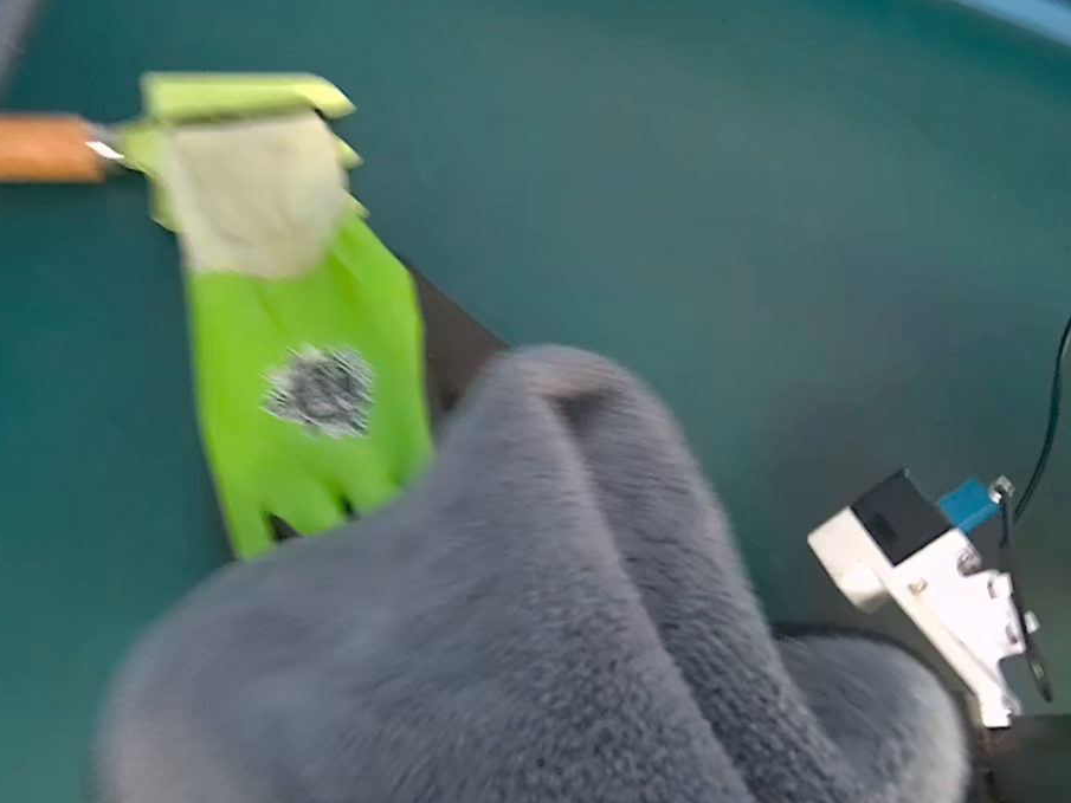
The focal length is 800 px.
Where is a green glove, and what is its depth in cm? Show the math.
Pixel: (310, 371)
Opposite edges: (192, 343), (411, 283)
Apparent span = √((411 − 192)² + (343 − 283)²) = 227 px
Physical span ≈ 9.4 cm
Distance from the camera = focal length × physical span / apparent span = 800 × 9.4 / 227 = 33.1 cm
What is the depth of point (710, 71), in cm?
41.7
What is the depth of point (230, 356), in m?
0.327
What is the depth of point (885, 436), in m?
0.386
